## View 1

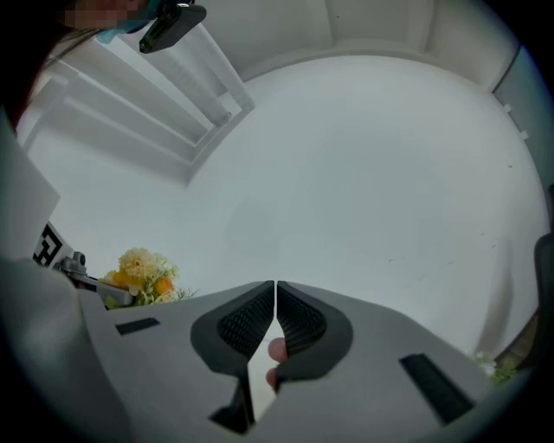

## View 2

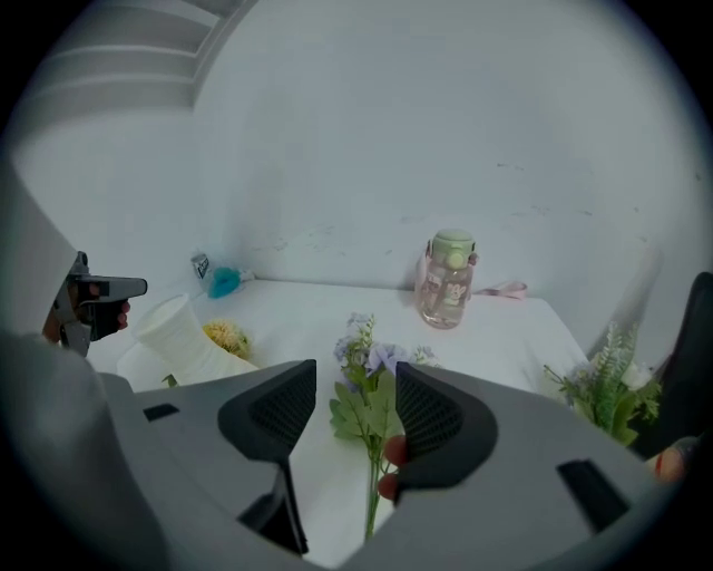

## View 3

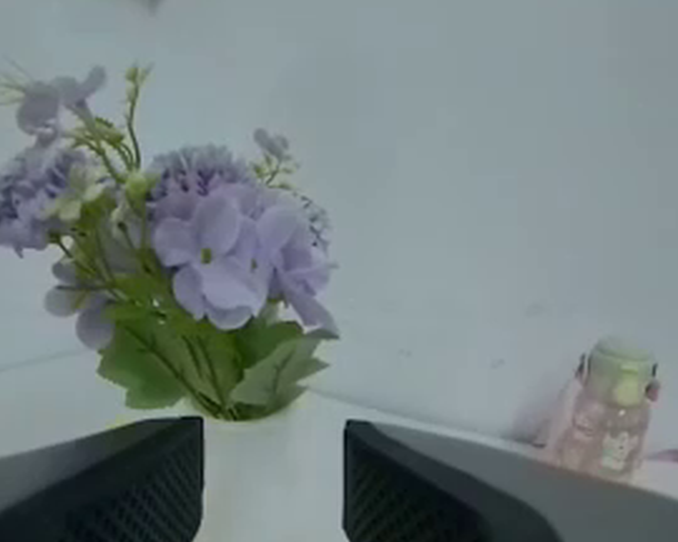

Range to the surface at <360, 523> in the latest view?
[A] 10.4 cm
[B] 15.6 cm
[A] 10.4 cm
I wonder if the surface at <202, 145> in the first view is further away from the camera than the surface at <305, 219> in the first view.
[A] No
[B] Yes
[B] Yes
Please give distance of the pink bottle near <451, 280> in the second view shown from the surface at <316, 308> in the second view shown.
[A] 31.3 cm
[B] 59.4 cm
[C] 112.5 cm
[A] 31.3 cm
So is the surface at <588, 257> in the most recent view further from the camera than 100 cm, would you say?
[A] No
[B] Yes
[A] No
